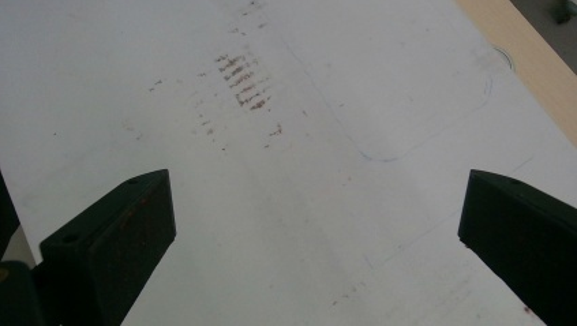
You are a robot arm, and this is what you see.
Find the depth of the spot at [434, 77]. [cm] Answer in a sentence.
In camera coordinates, the spot at [434, 77] has a depth of 32.0 cm.
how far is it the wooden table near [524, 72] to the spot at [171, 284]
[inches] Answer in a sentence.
A string stretched from the wooden table near [524, 72] to the spot at [171, 284] would measure 17.4 in.
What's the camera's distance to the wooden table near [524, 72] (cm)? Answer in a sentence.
The estimated depth of the wooden table near [524, 72] from the camera is 34.6 cm.
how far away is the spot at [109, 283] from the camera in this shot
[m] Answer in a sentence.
From the viewpoint of this photo, the spot at [109, 283] is 0.062 m away.
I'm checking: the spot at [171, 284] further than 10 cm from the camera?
yes
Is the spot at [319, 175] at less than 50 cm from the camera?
yes
